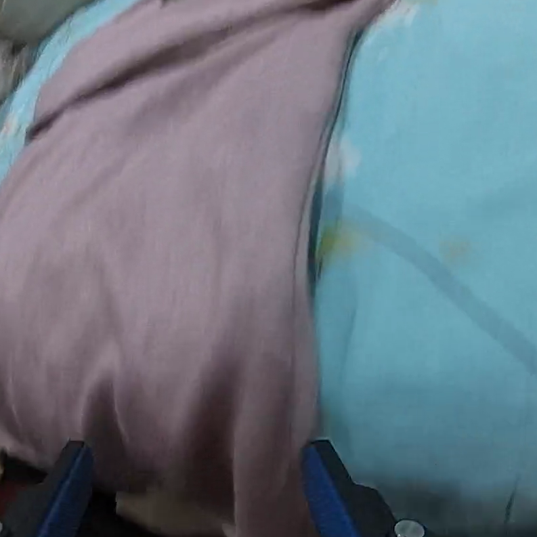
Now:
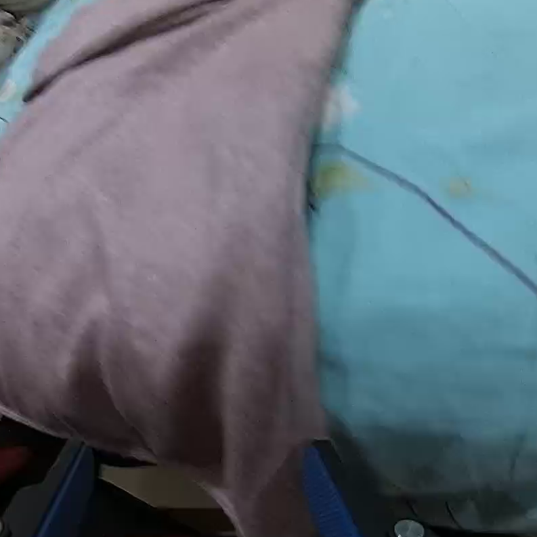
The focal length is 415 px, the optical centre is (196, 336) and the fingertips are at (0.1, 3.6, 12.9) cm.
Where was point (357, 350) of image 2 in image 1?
[359, 410]
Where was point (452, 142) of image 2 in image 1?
[450, 196]
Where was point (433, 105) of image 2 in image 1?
[431, 155]
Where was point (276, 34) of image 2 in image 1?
[275, 73]
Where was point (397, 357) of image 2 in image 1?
[397, 417]
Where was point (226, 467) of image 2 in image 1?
[235, 507]
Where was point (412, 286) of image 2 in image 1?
[411, 351]
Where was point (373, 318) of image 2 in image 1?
[374, 381]
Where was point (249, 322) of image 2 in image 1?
[255, 383]
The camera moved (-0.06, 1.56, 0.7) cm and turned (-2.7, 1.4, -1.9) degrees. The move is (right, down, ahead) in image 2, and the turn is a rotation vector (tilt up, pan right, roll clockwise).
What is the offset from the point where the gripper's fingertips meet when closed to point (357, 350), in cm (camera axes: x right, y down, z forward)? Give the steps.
Match in image 1: (359, 410)
Lens distortion: too large to triangulate
Estimated depth ≈ 12.2 cm
Right of the camera ≈ 5.0 cm
Down from the camera ≈ 0.4 cm
From the fingertips = (right, down, depth) − fingertips = (5.0, 0.4, 12.2) − (0.1, 3.6, 12.9) = (4.9, -3.2, -0.7) cm
Between the fingers? no
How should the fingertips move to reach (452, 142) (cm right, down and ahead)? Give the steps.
Match in image 1: (450, 196)
Lens distortion: too large to triangulate
Estimated depth ≈ 11.1 cm
Right of the camera ≈ 8.8 cm
Down from the camera ≈ -6.7 cm
From the fingertips = (right, down, depth) − fingertips = (8.8, -6.7, 11.1) − (0.1, 3.6, 12.9) = (8.7, -10.3, -1.8) cm
Between the fingers? no
